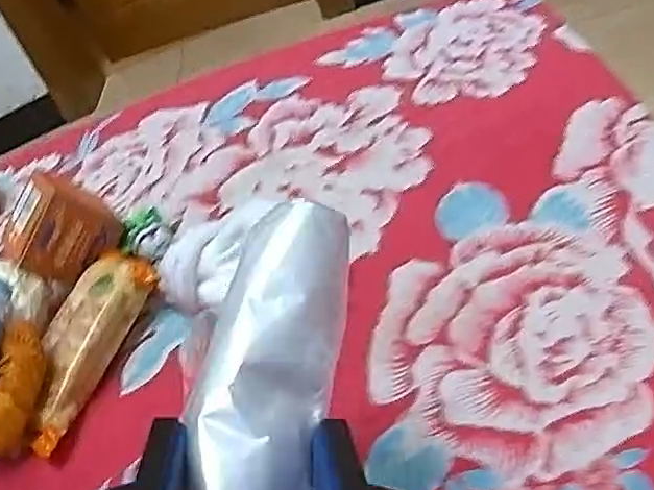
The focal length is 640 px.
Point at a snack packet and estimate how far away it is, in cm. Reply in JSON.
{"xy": [89, 331], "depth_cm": 28.2}
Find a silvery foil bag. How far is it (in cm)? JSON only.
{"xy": [269, 344], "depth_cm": 12.4}
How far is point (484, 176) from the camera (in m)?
0.287
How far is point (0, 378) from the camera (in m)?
0.265
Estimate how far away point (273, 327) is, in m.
0.126
